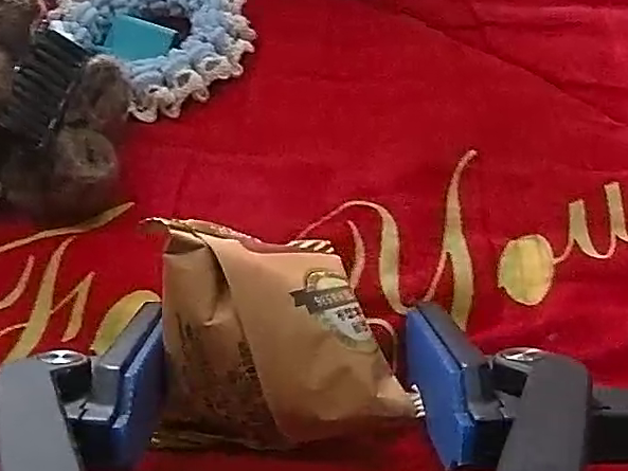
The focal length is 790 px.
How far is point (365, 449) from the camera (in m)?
0.146
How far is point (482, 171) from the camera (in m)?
0.205
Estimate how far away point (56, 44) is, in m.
0.196
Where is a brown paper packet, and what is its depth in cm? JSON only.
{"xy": [271, 342], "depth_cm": 12.0}
